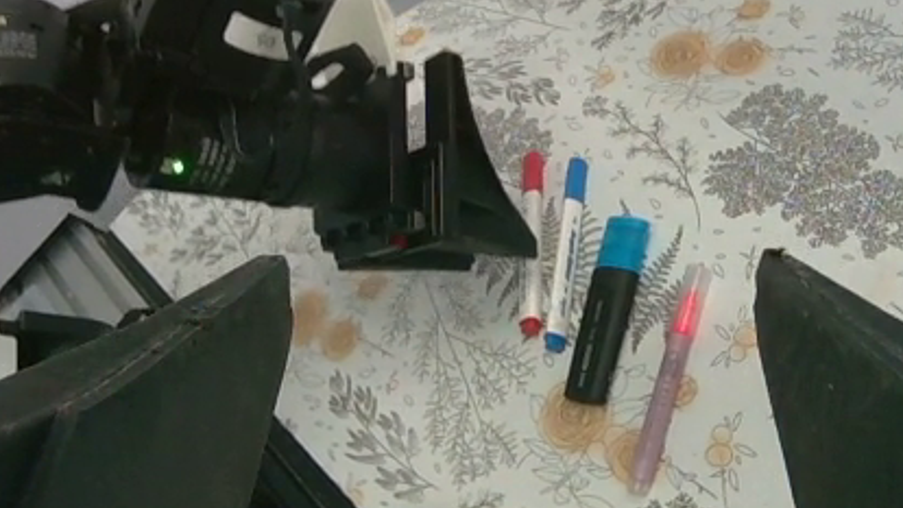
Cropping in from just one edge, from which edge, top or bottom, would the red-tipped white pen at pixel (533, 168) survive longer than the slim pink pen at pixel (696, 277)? bottom
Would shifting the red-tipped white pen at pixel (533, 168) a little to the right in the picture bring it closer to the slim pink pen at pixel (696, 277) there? yes
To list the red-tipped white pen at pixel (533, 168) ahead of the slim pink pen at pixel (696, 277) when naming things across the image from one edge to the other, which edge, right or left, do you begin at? left
